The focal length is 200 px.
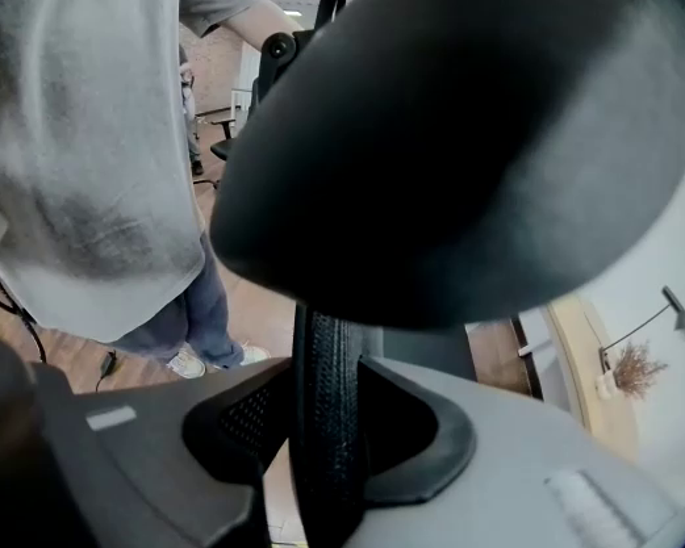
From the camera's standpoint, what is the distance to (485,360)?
1.213 metres

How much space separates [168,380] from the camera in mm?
653

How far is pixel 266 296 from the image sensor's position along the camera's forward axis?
3.562 ft

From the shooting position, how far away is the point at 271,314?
1.028 meters

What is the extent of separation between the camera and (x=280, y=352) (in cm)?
91.7

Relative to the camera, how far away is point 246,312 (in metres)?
0.987

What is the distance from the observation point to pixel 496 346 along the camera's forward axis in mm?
1320

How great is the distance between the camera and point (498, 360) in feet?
4.056

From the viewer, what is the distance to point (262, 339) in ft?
3.046
